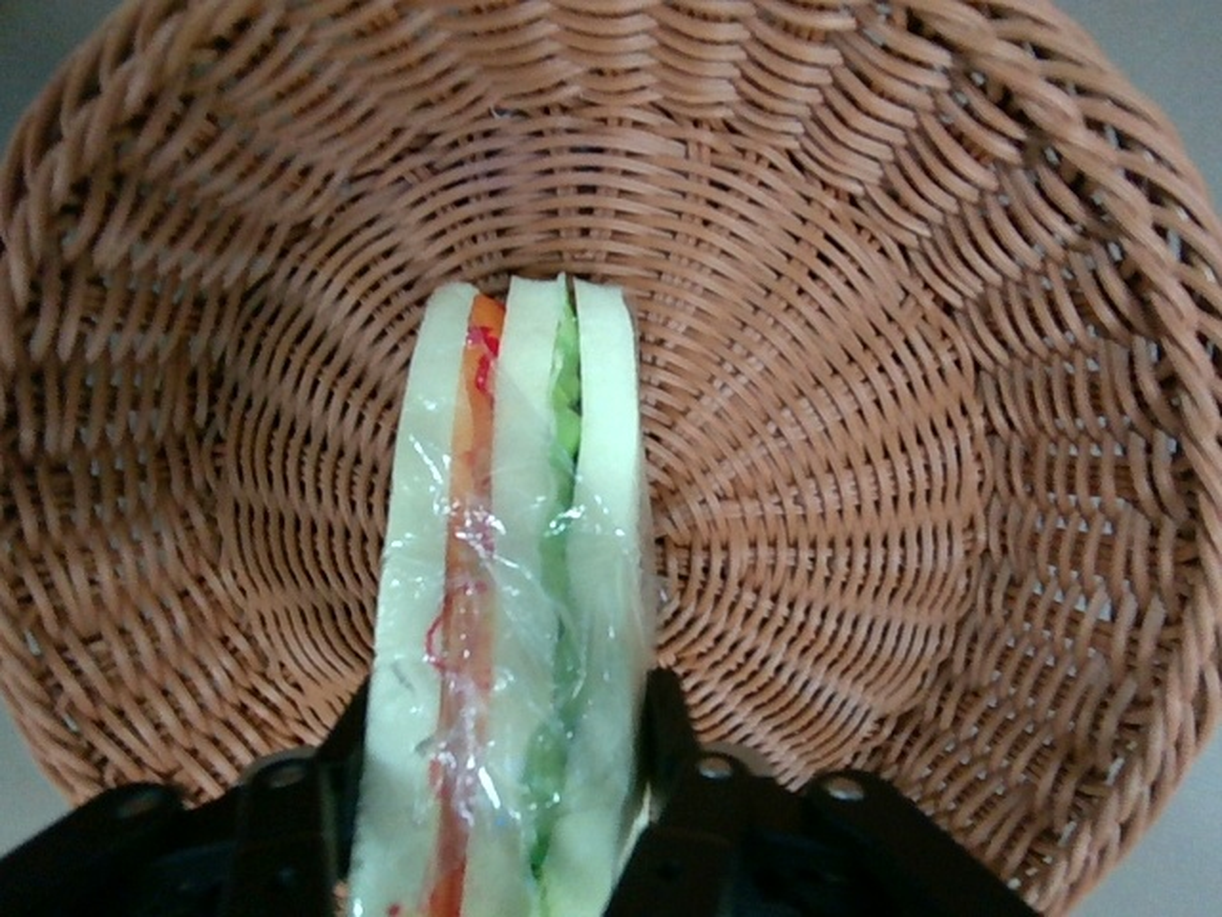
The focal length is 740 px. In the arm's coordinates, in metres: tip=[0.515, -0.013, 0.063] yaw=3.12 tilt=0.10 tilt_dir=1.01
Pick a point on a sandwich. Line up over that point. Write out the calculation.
Sandwich: at (506, 652)
Where the gripper would land: (561, 705)
Offset right in the image ≈ -0.006 m
Offset up in the image ≈ 0.026 m
Image right, in the arm's axes = (cos(yaw), sin(yaw)) = (cos(3.12), sin(3.12)) = (-1.000, 0.022)
Image up, in the arm's axes = (-sin(yaw), cos(yaw)) = (-0.022, -1.000)
Move = offset right × image right + offset up × image up = -0.006 × (-1.000, 0.022) + 0.026 × (-0.022, -1.000) = (0.005, -0.026) m
Goal = tip + move = (0.515, -0.013) + (0.005, -0.026) = (0.520, -0.039) m
Distance to move = √(0.005² + (-0.026)²) = 0.026 m
Already lined up (within 0.02 m)? 0.026 ≥ 0.02, so no
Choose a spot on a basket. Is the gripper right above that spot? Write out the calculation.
Basket: at (917, 381)
Where the gripper would land: (561, 705)
Offset right in the image ≈ 0.088 m
Offset up in the image ≈ 0.065 m
Image right, in the arm's axes = (cos(yaw), sin(yaw)) = (cos(3.12), sin(3.12)) = (-1.000, 0.022)
Image up, in the arm's axes = (-sin(yaw), cos(yaw)) = (-0.022, -1.000)
Move = offset right × image right + offset up × image up = 0.088 × (-1.000, 0.022) + 0.065 × (-0.022, -1.000) = (-0.089, -0.063) m
Goal = tip + move = (0.515, -0.013) + (-0.089, -0.063) = (0.426, -0.076) m
Distance to move = √((-0.089)² + (-0.063)²) = 0.109 m
Lined up (within 0.02 m)? 0.109 ≥ 0.02, so no
